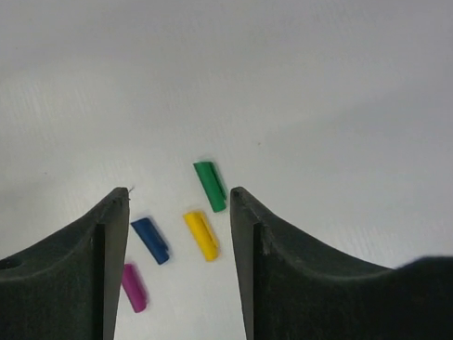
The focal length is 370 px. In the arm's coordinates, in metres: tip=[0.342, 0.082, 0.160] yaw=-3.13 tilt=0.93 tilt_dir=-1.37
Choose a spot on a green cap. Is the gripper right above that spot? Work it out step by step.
Green cap: pixel (207, 172)
Going straight down, the gripper lands at: (223, 178)
Error right in the picture ~ -0.011 m
Error up in the picture ~ 0.005 m
Picture right, in the arm's axes = (cos(yaw), sin(yaw)) = (cos(-3.13), sin(-3.13)) = (-1.000, -0.012)
Picture up, in the arm's axes = (-sin(yaw), cos(yaw)) = (0.012, -1.000)
Move = error right * picture right + error up * picture up = -0.011 * (-1.000, -0.012) + 0.005 * (0.012, -1.000) = (0.011, -0.005) m
New position = tip + move = (0.342, 0.082) + (0.011, -0.005) = (0.353, 0.077) m
Distance to move = sqrt(0.011**2 + (-0.005)**2) = 0.012 m
Lined up (within 0.02 m)? 0.012 < 0.02, so yes
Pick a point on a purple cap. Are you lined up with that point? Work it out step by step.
Purple cap: pixel (131, 279)
Going straight down, the gripper lands at: (223, 178)
Error right in the picture ~ -0.076 m
Error up in the picture ~ -0.084 m
Picture right, in the arm's axes = (cos(yaw), sin(yaw)) = (cos(-3.13), sin(-3.13)) = (-1.000, -0.012)
Picture up, in the arm's axes = (-sin(yaw), cos(yaw)) = (0.012, -1.000)
Move = error right * picture right + error up * picture up = -0.076 * (-1.000, -0.012) + (-0.084) * (0.012, -1.000) = (0.075, 0.085) m
New position = tip + move = (0.342, 0.082) + (0.075, 0.085) = (0.417, 0.167) m
Distance to move = sqrt(0.075**2 + 0.085**2) = 0.113 m
Lined up (within 0.02 m)? 0.113 >= 0.02, so no
